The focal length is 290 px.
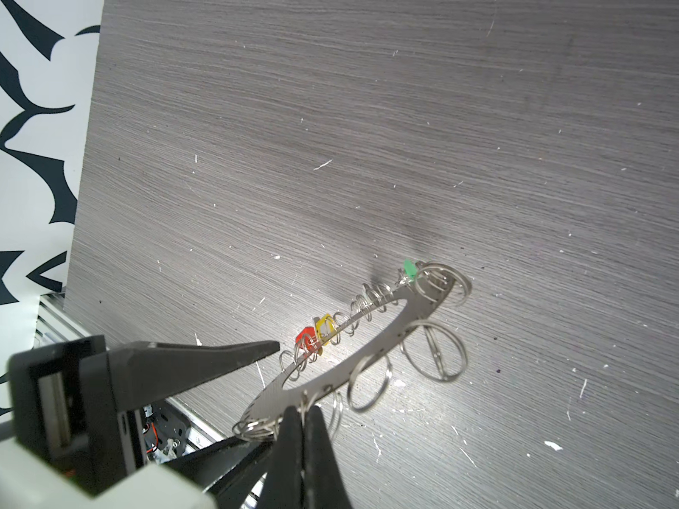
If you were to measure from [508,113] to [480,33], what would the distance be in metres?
0.074

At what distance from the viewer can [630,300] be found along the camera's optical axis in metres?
0.266

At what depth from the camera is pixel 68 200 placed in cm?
49.0

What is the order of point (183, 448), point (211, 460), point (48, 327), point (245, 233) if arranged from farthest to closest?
1. point (48, 327)
2. point (183, 448)
3. point (245, 233)
4. point (211, 460)

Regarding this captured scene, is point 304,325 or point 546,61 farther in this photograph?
point 304,325

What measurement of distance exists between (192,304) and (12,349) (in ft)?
1.455

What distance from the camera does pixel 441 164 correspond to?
296mm

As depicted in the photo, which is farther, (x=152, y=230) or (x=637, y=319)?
(x=152, y=230)

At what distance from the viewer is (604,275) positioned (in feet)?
0.884

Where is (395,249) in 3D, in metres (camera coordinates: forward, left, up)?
(0.312, -0.056, 0.005)

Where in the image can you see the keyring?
(415,311)

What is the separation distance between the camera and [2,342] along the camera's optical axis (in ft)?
1.495

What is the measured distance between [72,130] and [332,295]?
559 millimetres

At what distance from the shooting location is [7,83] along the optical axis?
1.215 feet

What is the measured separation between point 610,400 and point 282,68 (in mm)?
443

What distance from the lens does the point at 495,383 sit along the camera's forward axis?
0.295m

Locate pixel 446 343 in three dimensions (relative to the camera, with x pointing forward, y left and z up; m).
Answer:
(0.304, -0.105, -0.085)

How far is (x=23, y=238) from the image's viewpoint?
1.449ft

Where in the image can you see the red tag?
(307, 336)
